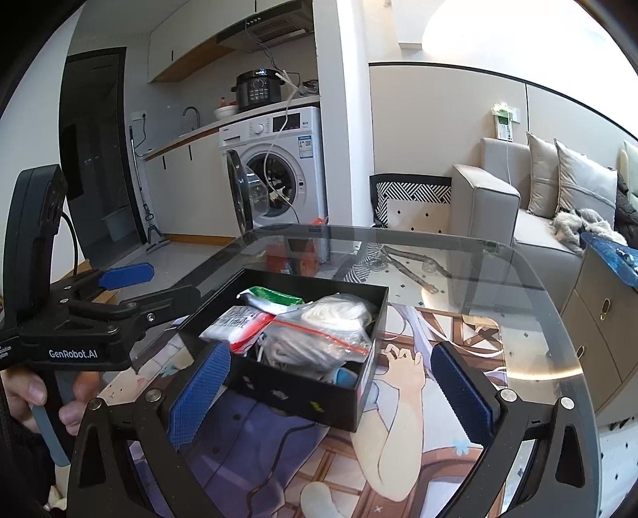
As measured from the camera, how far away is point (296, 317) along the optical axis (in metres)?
0.19

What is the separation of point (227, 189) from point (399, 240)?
1.29 m

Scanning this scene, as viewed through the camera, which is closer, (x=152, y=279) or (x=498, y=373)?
(x=498, y=373)

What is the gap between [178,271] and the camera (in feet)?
4.66

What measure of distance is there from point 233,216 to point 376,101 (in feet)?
3.97

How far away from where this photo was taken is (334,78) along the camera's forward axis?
825 mm

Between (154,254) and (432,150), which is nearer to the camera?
(432,150)

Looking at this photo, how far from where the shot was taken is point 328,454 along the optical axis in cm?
16.0

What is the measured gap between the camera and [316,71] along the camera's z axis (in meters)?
1.24

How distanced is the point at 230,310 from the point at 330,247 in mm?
341

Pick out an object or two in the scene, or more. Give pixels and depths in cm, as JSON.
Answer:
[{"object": "printed mat", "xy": [399, 438], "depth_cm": 16.5}]

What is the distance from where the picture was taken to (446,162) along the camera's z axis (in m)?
1.29

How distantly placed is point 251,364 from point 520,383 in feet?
0.87

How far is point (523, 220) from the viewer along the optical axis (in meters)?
0.85

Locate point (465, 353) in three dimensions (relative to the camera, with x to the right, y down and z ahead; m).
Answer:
(0.150, 0.086, 0.233)

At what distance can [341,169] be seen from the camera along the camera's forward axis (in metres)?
1.06

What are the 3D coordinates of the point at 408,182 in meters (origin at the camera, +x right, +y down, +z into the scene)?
(0.503, -0.602, 1.436)

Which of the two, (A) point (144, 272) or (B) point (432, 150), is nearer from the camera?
(A) point (144, 272)
